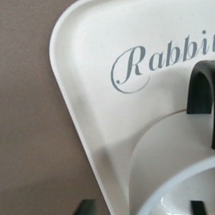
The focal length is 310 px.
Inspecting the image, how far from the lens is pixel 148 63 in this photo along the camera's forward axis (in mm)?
194

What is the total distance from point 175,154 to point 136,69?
2.95 inches

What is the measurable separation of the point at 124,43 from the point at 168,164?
8.9cm

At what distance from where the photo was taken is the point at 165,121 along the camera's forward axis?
0.639 ft

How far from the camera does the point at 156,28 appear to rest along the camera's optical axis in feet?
0.618

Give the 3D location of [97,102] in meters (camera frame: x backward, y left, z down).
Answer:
(-0.203, 0.006, -0.003)

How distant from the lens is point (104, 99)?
202mm

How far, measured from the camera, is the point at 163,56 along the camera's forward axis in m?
0.192

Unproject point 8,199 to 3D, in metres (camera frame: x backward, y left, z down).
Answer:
(-0.228, 0.067, 0.064)

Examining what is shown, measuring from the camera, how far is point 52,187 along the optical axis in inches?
8.83

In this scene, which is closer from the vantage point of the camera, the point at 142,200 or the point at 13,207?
the point at 142,200

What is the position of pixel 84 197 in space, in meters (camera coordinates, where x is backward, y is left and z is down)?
(-0.225, 0.016, 0.064)

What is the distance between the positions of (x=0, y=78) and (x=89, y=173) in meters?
0.084

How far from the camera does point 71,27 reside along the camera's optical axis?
189 mm

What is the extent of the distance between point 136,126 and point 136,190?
6.8 centimetres

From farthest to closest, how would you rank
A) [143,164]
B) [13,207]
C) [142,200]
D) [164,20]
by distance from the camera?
1. [13,207]
2. [164,20]
3. [143,164]
4. [142,200]

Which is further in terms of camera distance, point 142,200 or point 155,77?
point 155,77

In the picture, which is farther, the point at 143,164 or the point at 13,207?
the point at 13,207

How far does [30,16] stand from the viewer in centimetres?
19.5

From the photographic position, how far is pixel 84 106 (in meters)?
0.203

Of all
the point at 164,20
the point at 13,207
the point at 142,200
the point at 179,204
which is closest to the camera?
the point at 142,200

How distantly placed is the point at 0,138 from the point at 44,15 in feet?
0.276
